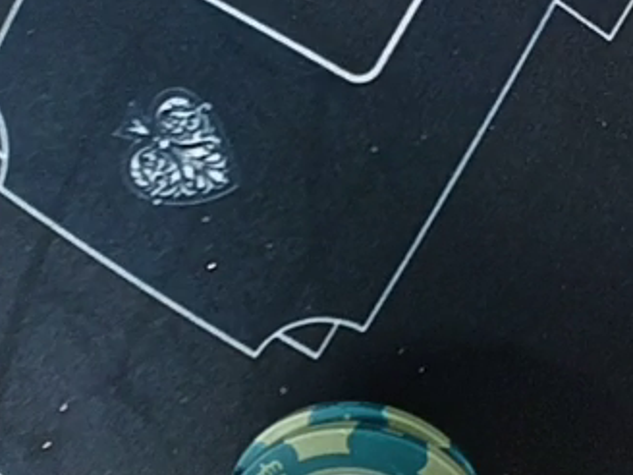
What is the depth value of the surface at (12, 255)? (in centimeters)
11.9 cm
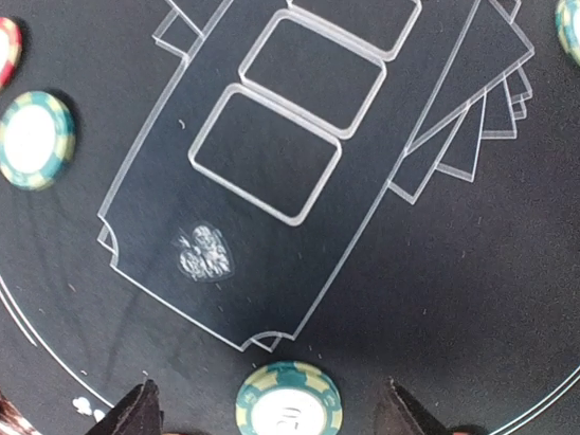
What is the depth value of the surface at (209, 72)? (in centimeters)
12.4 cm
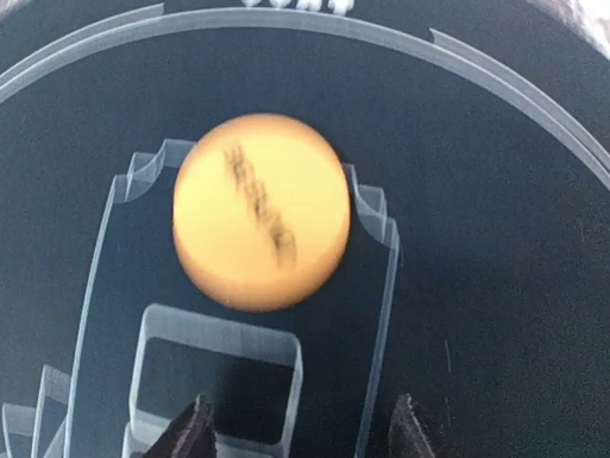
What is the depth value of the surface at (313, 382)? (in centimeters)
10.4 cm
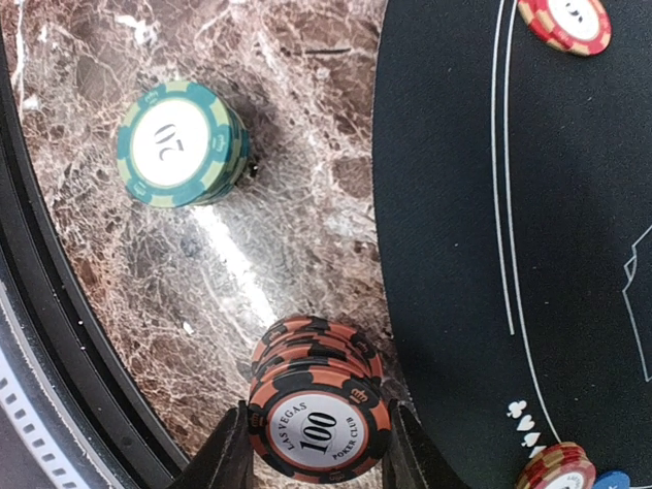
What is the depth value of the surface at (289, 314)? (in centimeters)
12.8 cm
